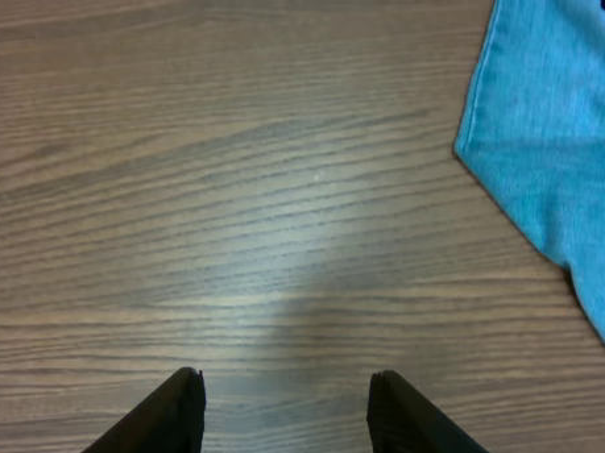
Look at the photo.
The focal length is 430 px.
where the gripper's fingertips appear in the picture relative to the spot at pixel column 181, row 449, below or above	above
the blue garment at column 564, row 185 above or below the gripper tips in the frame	above
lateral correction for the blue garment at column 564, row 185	right
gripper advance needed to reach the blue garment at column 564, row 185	19.2 cm
